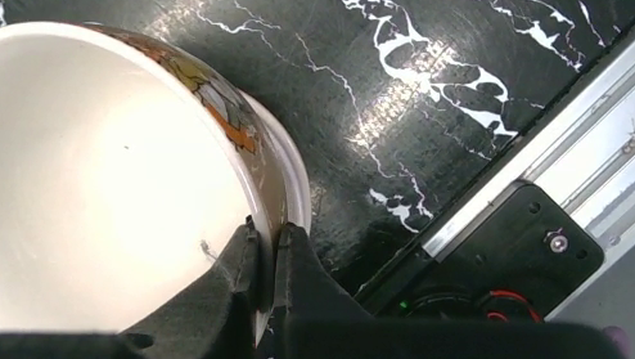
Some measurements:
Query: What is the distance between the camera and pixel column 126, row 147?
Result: ~189 mm
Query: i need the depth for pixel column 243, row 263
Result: ~112 mm
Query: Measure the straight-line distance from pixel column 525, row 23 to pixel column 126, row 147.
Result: ~208 mm
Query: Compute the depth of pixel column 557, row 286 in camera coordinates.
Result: ~319 mm
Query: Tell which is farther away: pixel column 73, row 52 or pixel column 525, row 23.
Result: pixel column 525, row 23
